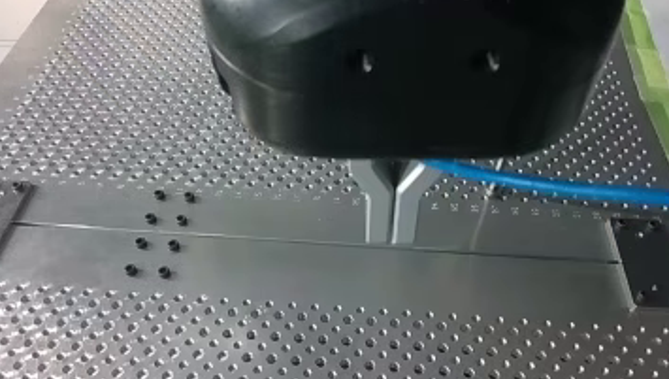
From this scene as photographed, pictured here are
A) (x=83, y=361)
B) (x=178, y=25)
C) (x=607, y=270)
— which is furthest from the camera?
(x=178, y=25)

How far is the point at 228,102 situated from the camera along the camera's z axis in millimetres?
678

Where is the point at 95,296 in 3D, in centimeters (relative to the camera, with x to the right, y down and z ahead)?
(-20.8, 9.4, 50.3)

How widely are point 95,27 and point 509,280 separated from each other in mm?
621

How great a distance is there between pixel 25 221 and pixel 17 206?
0.067 feet

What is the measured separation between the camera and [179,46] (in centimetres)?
75.1

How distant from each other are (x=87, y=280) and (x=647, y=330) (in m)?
0.489

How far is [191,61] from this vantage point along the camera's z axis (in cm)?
73.1

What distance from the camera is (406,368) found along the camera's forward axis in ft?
1.505

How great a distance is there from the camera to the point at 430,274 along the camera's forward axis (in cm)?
51.9

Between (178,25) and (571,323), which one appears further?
(178,25)

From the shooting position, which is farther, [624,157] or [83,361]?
[624,157]

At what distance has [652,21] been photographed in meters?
0.798

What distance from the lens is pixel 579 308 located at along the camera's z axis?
0.496 metres

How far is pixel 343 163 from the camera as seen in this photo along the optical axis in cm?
61.2

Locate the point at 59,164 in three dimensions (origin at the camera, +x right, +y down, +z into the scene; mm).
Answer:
(-288, -25, 609)

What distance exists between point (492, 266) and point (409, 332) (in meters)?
0.106
